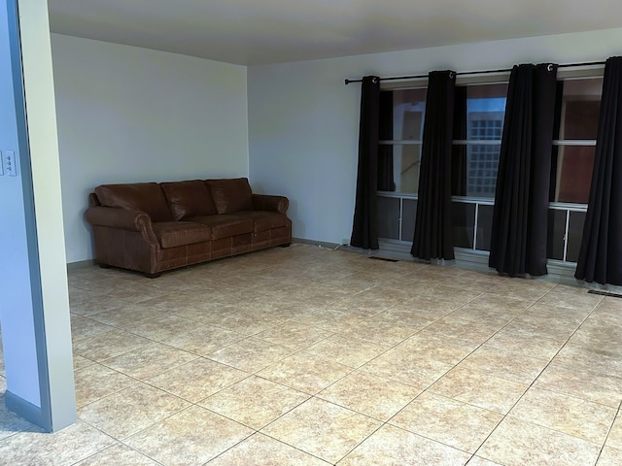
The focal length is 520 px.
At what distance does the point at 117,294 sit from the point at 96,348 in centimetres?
126

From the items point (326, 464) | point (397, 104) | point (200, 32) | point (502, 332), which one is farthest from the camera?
point (397, 104)

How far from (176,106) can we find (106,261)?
210 cm

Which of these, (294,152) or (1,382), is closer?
(1,382)

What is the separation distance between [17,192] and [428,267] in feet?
14.0

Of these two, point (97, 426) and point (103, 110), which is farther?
point (103, 110)

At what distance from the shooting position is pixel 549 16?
4.14 m

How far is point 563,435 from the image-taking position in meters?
2.31

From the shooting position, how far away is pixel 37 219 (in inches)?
84.7

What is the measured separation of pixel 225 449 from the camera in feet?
7.19

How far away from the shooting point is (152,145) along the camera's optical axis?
6.04 metres

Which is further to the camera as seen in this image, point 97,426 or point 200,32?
point 200,32

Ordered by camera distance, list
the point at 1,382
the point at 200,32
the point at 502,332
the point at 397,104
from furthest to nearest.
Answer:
the point at 397,104 > the point at 200,32 > the point at 502,332 > the point at 1,382

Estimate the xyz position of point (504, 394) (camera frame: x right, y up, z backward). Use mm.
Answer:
(1012, -844, -2695)

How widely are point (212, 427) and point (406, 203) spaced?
13.9ft

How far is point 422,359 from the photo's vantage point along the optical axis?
3.14 metres

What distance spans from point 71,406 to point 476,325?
8.85 feet

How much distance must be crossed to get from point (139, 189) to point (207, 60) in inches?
80.7

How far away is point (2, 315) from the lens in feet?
7.91

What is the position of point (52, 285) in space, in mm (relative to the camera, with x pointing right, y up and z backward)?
(-1110, -228, -2223)

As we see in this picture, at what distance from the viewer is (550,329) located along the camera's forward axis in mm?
3684

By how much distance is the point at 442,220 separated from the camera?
5.56 metres

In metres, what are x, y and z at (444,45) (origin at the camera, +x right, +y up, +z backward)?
(1.41, 1.99, -5.46)
